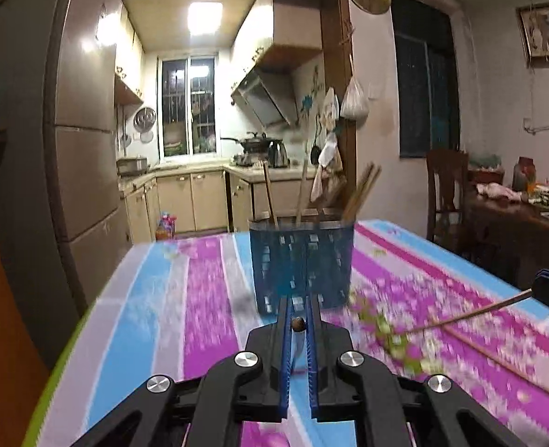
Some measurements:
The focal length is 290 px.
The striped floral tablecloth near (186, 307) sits 44.5 cm from the camera.
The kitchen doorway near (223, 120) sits 344.0 cm from the camera.
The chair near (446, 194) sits 185.1 cm from the camera.
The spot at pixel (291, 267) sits 38.9 cm from the camera.
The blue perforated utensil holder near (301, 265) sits 38.9 cm from the camera.
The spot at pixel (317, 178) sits 175.6 cm from the camera.
